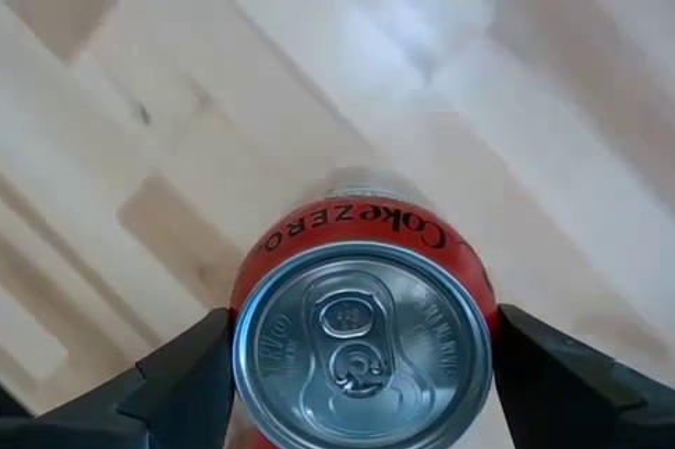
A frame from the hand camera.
1. Looking at the can, how wide is it? I need it in m. Return JSON.
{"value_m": 0.060}
